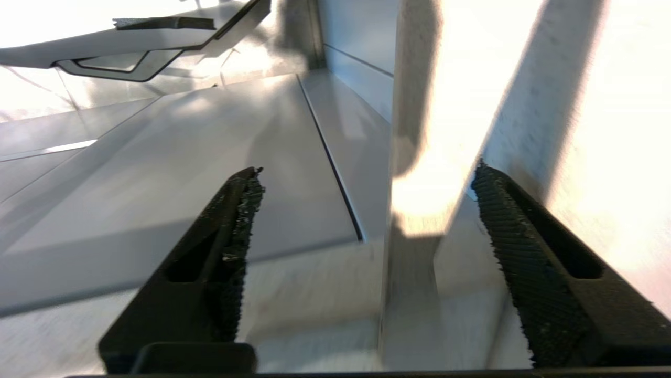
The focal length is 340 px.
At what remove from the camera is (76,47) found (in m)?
0.642

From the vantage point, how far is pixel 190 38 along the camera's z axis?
595mm

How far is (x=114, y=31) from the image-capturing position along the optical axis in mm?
587

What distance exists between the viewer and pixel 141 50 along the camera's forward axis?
0.631m

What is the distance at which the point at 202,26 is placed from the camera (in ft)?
1.902
